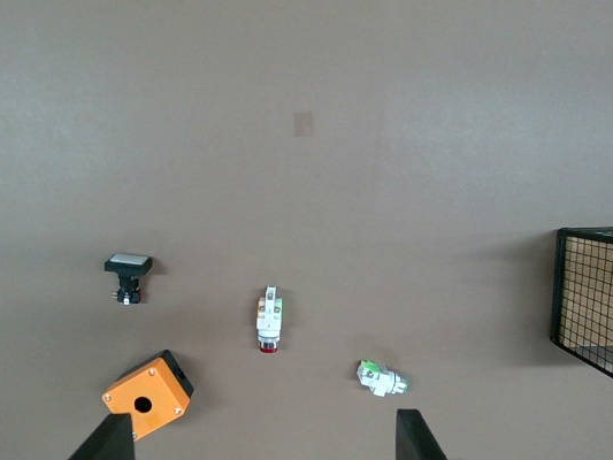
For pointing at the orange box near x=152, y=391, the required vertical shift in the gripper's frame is down.
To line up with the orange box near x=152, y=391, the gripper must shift left.
